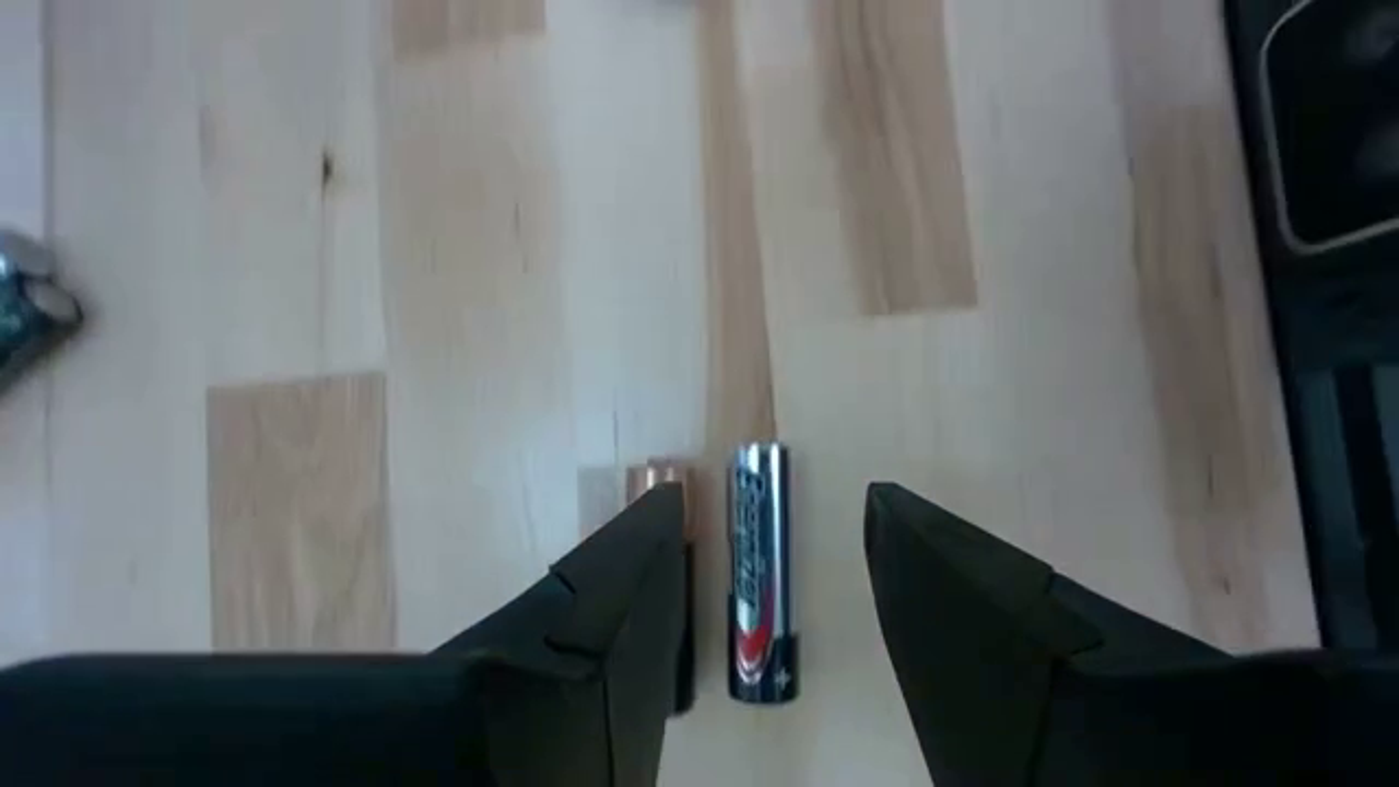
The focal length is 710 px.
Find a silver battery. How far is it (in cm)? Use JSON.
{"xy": [753, 573], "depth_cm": 13.2}
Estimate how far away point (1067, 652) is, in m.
0.060
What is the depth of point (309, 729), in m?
0.036
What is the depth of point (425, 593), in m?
0.150
